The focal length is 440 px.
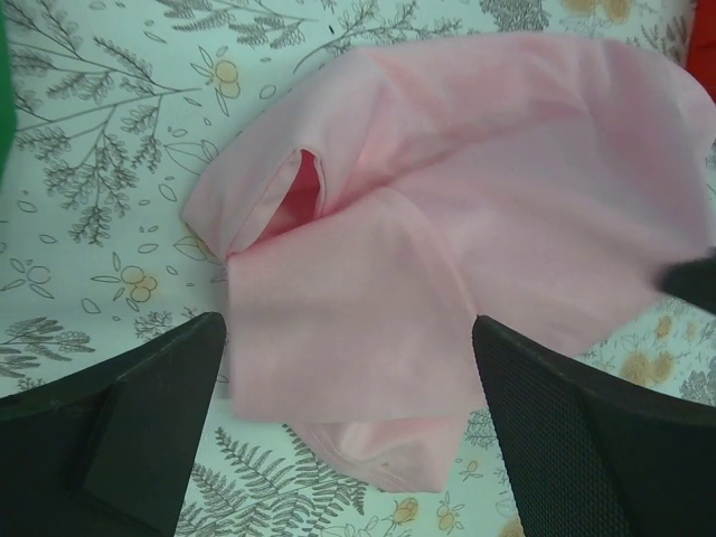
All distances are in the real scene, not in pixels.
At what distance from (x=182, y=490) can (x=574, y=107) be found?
0.265 m

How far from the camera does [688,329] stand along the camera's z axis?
406 mm

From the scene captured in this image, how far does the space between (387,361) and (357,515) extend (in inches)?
4.95

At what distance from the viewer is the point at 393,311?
0.203 metres

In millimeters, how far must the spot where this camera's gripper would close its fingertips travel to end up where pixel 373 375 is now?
74

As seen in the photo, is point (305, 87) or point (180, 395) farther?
point (305, 87)

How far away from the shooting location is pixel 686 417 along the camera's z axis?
0.063 metres

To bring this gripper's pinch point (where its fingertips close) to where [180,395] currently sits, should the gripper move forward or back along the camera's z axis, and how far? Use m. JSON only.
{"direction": "back", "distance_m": 0.035}

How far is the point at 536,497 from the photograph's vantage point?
98 millimetres

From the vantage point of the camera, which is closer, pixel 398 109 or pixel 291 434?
pixel 398 109

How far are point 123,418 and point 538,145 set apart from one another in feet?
0.773

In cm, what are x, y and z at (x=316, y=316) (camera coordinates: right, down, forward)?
(-1.5, 2.0, 20.2)

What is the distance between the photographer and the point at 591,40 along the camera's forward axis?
0.247 meters

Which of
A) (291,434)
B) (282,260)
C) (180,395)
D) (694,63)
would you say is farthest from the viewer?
(694,63)

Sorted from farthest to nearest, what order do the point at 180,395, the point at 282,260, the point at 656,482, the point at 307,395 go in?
the point at 307,395 → the point at 282,260 → the point at 180,395 → the point at 656,482

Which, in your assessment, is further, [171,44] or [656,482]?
[171,44]

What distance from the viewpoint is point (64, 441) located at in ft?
0.225

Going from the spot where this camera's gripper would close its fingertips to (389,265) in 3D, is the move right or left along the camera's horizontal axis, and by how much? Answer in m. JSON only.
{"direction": "right", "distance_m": 0.019}

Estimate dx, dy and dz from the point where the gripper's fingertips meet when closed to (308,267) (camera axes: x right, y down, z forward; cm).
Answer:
(-1.7, -2.0, 4.4)

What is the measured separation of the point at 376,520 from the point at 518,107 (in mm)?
264

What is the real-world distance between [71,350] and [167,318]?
0.141 feet

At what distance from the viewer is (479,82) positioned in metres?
0.231

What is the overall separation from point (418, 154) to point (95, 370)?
0.616ft

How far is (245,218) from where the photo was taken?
18.0 cm

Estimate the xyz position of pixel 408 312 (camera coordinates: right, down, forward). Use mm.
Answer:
(28, 19, 203)

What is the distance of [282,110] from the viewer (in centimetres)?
19.1

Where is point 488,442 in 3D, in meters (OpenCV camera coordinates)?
(0.100, 0.122, 0.314)
